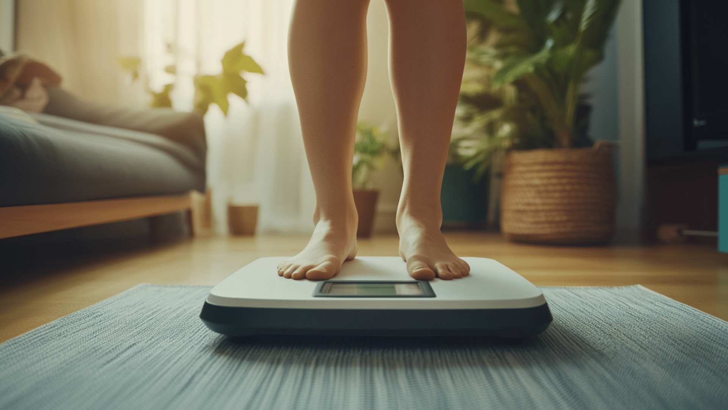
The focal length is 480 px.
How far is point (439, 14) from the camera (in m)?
0.60
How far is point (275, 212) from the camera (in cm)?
169.5
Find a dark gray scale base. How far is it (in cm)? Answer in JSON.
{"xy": [374, 322], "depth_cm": 41.9}
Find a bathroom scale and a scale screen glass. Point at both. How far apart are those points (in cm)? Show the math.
Bathroom scale: pixel (377, 303), depth ≈ 42.3 cm
Scale screen glass: pixel (375, 289), depth ≈ 45.8 cm
Difference across the image ≈ 0.5 cm
Depth difference = 45.8 − 42.3 = 3.5 cm
Distance = √(difference across the image² + depth difference²) = √(0.5² + 3.5²) = 3.5 cm
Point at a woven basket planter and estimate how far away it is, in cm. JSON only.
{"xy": [559, 196], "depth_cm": 125.0}
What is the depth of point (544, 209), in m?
1.26
